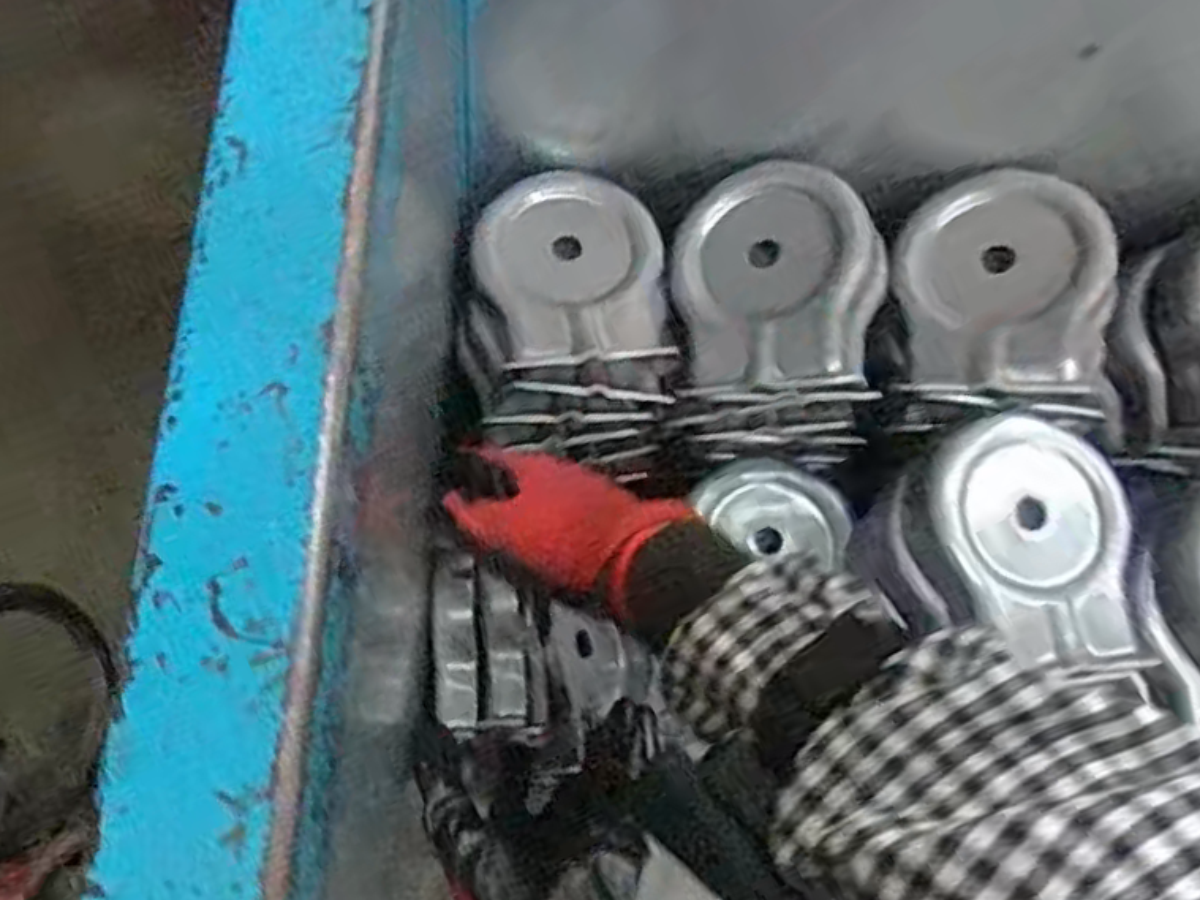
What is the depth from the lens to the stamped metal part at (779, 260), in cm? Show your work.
Edges: (779, 160), (779, 387)
Physical size across the line of sight ~ 11.9 cm
Size in the image = 387 - 160 = 227 px
Focal length ~ 970 px
Distance from the camera = focal length * physical size / size in the image = 970 * 11.9 / 227 = 50.9 cm
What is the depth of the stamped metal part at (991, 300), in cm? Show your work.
Edges: (1002, 168), (1002, 410)
Physical size across the line of sight ~ 12.2 cm
Size in the image = 410 - 168 = 242 px
Distance from the camera = focal length * physical size / size in the image = 970 * 12.2 / 242 = 48.9 cm
